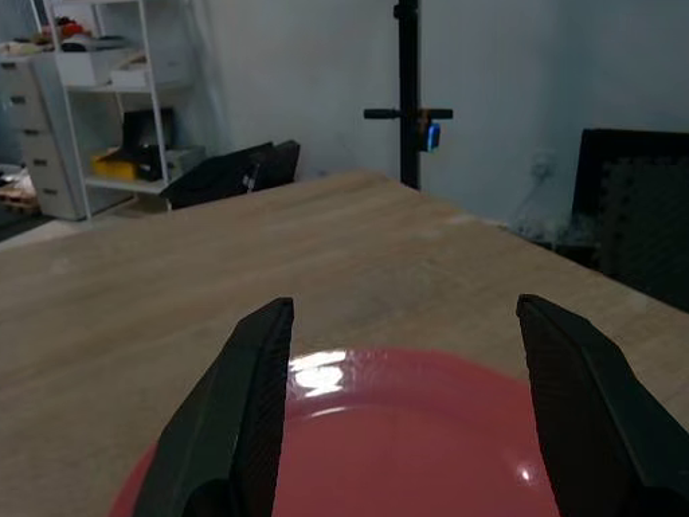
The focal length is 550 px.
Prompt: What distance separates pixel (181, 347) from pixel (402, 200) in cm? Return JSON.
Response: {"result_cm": 29.5}

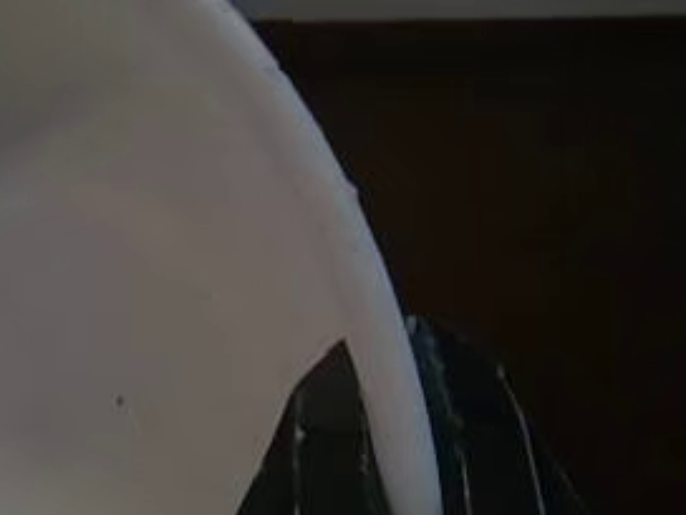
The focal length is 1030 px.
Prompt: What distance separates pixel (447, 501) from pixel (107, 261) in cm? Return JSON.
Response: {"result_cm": 5.8}

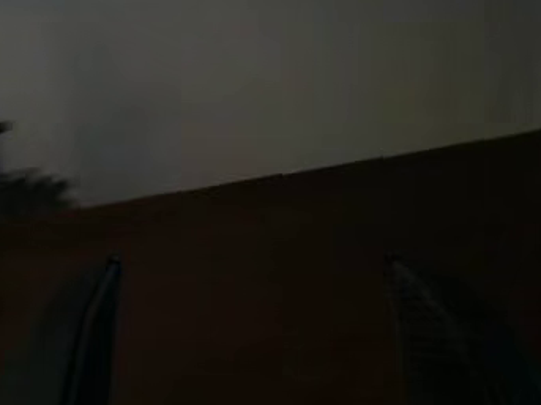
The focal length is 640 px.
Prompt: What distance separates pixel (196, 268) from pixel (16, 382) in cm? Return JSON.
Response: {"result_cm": 42.9}

